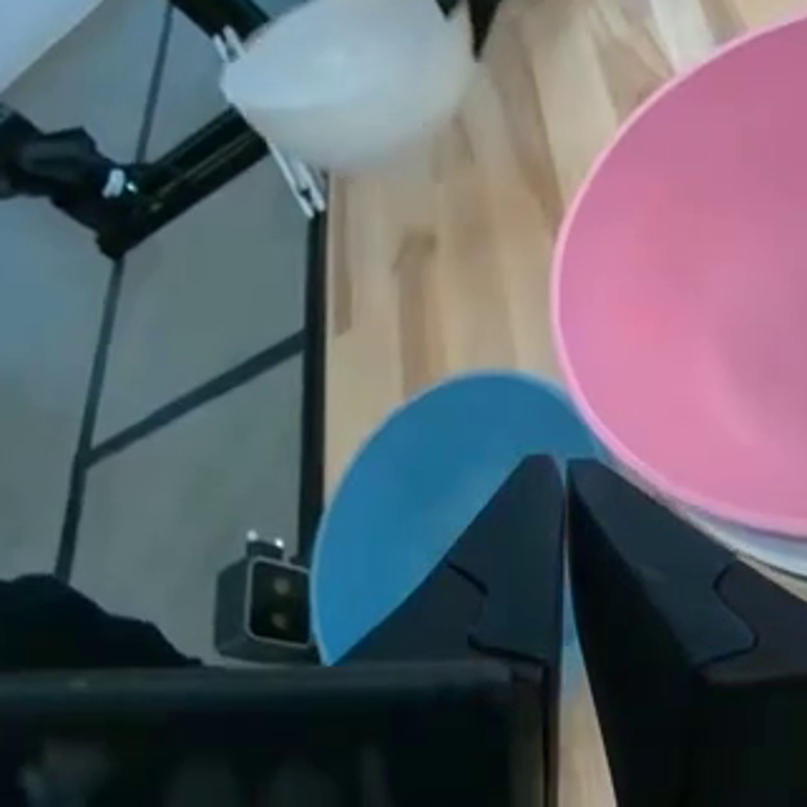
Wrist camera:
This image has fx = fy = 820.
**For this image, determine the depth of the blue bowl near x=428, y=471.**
0.39 metres

